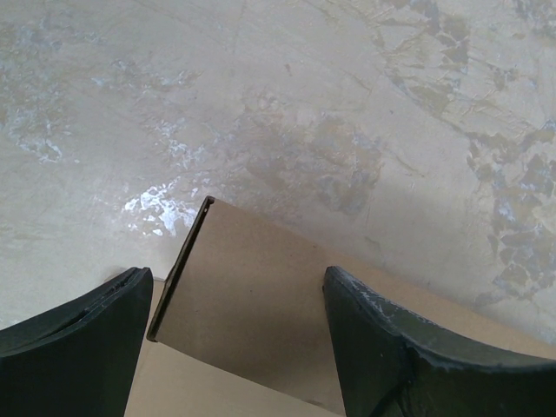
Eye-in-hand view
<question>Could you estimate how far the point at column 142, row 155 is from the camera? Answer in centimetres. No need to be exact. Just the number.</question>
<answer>31</answer>
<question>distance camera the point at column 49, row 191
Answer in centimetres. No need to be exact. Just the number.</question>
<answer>30</answer>
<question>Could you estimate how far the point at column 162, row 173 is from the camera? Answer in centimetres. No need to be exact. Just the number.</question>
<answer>32</answer>
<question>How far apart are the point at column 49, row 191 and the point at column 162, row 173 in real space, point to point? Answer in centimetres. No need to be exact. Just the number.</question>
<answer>9</answer>
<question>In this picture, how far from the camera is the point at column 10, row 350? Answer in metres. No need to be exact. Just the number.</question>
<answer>0.06</answer>
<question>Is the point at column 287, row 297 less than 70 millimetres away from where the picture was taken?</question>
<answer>no</answer>
